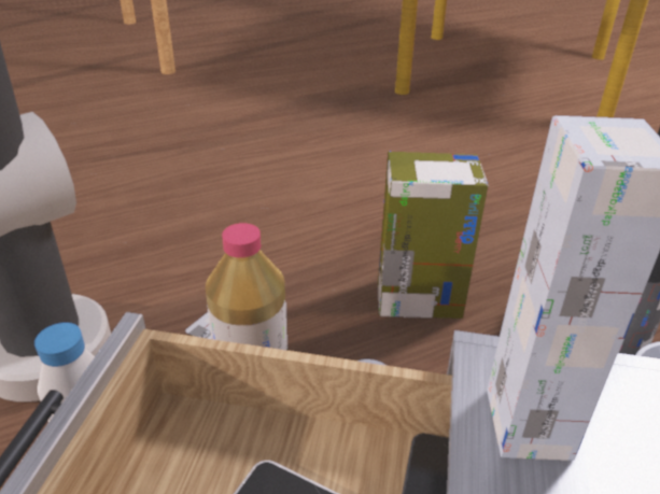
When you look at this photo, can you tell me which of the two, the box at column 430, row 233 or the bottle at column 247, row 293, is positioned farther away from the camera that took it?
The box.
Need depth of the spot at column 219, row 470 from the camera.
15.9 inches.
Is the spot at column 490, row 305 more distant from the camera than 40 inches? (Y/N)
N.
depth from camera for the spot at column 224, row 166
36.8 inches.
